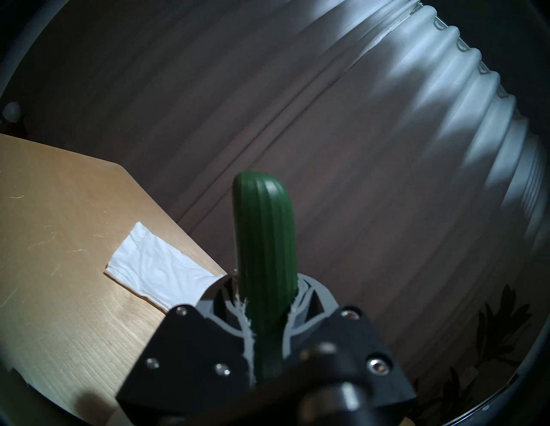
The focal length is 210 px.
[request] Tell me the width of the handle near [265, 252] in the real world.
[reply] 0.027 m.
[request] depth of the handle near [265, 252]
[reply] 0.089 m.
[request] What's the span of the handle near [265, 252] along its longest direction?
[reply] 0.071 m.
